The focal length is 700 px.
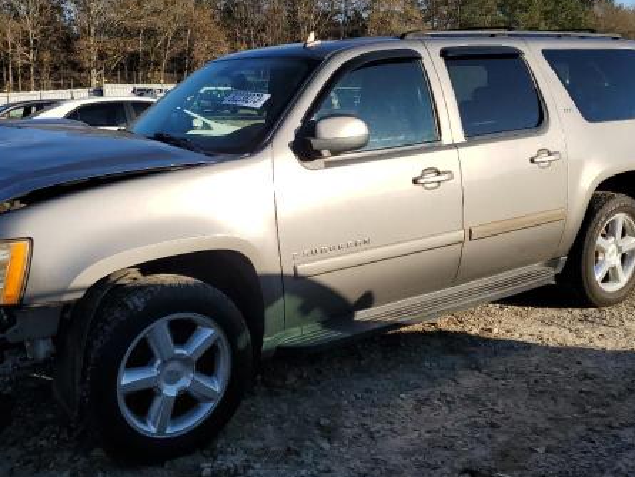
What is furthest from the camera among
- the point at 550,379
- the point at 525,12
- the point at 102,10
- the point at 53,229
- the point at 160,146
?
the point at 525,12

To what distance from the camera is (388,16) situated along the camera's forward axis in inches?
2881

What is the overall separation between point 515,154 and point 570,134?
22.7 inches

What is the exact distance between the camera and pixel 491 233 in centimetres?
413

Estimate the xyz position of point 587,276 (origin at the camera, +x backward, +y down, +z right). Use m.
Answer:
(-4.90, 0.26, 1.84)

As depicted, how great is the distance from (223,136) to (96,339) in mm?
1252

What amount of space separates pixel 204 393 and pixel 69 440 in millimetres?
695

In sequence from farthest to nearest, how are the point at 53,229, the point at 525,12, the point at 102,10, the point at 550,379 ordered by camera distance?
the point at 525,12, the point at 102,10, the point at 550,379, the point at 53,229

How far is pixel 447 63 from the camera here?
409cm

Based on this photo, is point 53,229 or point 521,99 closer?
point 53,229

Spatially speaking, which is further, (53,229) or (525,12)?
(525,12)

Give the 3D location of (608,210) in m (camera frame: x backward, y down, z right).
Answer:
(-4.83, -0.19, 1.95)

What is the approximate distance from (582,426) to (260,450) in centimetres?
157

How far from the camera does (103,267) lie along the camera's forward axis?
110 inches

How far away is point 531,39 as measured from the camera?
4738 millimetres

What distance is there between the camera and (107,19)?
59.0 meters

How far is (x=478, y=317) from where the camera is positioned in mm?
4964

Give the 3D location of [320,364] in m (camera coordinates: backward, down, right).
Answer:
(-4.11, 0.74, 0.01)

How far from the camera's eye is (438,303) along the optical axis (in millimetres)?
4034

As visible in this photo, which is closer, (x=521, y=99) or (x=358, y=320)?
(x=358, y=320)

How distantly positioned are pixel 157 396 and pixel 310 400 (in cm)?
96

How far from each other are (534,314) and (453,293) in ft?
3.91

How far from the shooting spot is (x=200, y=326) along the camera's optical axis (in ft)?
10.00
